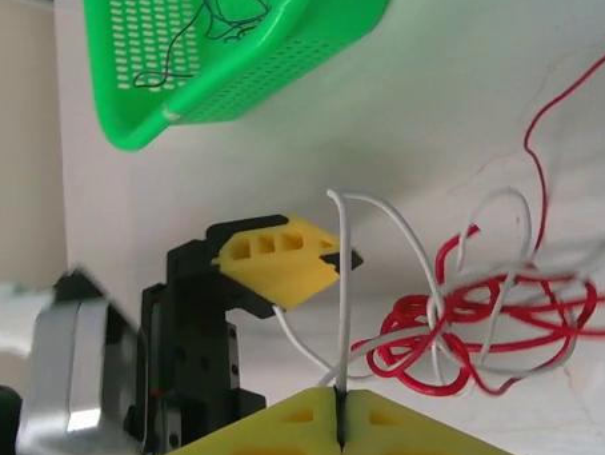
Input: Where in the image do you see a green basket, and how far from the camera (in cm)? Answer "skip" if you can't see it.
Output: (313, 35), 29.8 centimeters
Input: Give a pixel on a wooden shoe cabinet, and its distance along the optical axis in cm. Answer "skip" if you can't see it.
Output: skip
